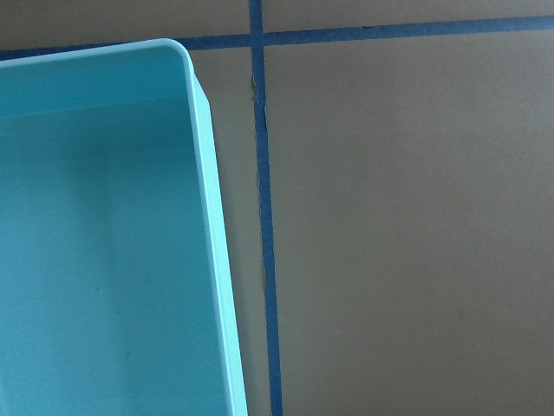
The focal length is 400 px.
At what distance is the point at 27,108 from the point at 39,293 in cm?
15.4

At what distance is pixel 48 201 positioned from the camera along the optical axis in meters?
0.34

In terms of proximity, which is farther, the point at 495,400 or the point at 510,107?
the point at 495,400

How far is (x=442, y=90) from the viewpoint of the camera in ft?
1.06

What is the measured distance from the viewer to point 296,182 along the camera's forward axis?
333 millimetres

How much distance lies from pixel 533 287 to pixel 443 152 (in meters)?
0.14

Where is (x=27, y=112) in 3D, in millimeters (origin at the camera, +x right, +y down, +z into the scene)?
(-203, -78, 325)

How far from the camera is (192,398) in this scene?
349mm

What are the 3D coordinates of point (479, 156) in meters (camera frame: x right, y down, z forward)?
(0.166, -0.042, 0.328)

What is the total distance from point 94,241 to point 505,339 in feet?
1.18

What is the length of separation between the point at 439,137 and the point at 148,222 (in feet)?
0.82

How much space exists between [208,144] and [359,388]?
0.796ft

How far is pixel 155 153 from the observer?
1.087ft

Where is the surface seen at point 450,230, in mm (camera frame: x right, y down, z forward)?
(144, 19, 334)

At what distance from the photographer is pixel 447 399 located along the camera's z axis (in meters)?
0.35

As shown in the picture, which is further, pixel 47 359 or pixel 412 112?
pixel 47 359

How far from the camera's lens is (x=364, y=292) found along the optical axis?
0.34 m

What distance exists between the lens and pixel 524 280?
33.6 cm

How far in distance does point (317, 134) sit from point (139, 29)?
168 millimetres

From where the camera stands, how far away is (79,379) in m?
0.35
